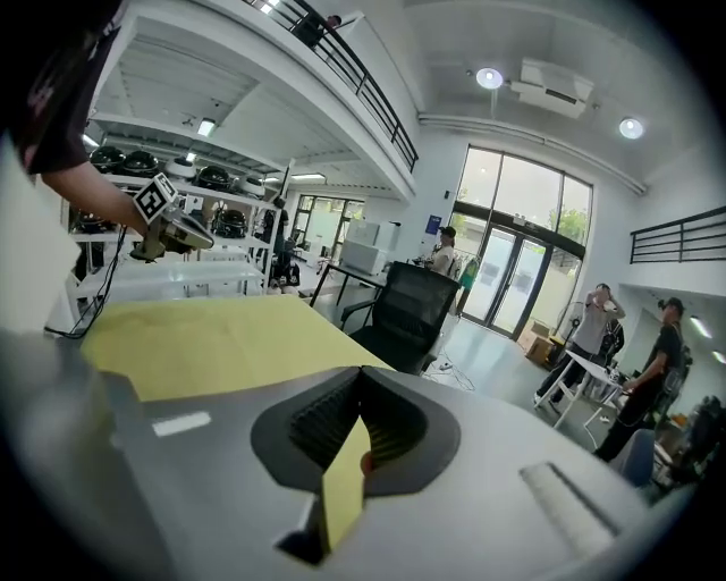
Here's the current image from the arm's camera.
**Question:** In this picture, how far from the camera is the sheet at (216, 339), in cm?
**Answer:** 34.3 cm

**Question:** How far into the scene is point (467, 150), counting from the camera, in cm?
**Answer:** 337.2 cm

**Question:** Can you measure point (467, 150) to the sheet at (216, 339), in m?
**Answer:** 5.614 m

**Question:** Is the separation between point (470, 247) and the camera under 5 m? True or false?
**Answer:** true

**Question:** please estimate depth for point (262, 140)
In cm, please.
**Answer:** 254.8 cm

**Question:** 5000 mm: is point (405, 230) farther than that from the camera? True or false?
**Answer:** false

